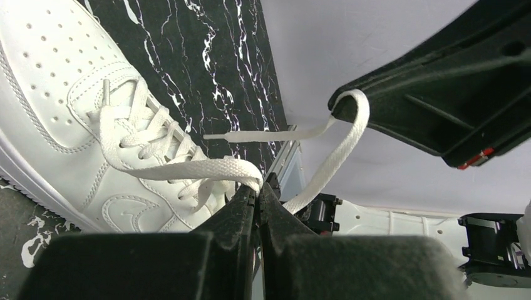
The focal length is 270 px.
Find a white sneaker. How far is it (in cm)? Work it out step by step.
Position in the image: (100, 157)
Edges: (33, 199), (143, 80)
Size in pixels = √((143 − 33)² + (199 − 80)²) = 162 px
Actual size ≈ 11.2 cm
Depth = focal length × actual size / size in pixels = 270 × 11.2 / 162 = 18.7 cm
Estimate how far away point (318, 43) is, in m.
0.578
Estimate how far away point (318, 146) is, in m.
0.745
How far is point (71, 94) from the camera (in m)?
0.159
